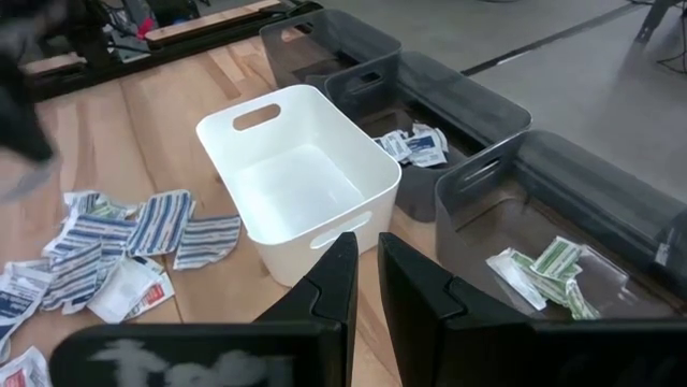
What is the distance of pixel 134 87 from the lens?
59.2cm

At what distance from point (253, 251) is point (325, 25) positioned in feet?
1.37

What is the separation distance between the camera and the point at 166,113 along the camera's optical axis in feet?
1.74

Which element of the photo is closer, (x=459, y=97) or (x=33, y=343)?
(x=33, y=343)

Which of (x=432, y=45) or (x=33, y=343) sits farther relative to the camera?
(x=432, y=45)

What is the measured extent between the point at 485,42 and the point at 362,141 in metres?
2.66

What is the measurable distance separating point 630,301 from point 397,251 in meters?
0.30

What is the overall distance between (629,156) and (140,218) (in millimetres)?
2090

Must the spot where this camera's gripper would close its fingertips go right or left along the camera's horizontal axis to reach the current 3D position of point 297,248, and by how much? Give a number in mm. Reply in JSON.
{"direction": "left", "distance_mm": 43}

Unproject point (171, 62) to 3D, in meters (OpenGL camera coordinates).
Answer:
(-0.319, 0.243, -0.648)

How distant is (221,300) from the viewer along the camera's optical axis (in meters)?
0.31

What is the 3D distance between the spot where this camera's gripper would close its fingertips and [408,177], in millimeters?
219

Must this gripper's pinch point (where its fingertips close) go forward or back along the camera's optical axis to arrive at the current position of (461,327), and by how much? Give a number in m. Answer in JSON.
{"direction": "back", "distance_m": 0.054}

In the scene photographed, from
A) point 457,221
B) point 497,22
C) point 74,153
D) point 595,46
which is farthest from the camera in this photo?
point 497,22

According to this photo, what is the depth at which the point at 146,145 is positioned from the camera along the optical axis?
1.558 feet

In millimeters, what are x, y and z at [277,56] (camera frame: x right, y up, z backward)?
(-101, 216, -552)

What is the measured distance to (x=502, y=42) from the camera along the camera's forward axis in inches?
99.17

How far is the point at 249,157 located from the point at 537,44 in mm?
2728

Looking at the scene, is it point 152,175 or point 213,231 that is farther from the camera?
point 152,175

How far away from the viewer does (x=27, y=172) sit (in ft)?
1.49

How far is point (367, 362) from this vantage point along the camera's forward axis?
0.26m

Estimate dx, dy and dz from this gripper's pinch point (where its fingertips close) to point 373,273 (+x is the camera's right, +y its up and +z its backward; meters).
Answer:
(0.018, -0.055, -0.206)

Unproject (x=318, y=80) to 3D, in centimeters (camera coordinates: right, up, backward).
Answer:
(-2.7, 13.3, -41.3)

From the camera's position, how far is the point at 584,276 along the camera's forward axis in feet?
0.96

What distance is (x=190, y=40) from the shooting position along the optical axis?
0.68 metres

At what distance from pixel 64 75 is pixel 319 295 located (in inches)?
29.52

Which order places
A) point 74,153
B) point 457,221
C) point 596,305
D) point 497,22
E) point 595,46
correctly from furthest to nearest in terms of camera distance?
point 497,22, point 595,46, point 74,153, point 457,221, point 596,305
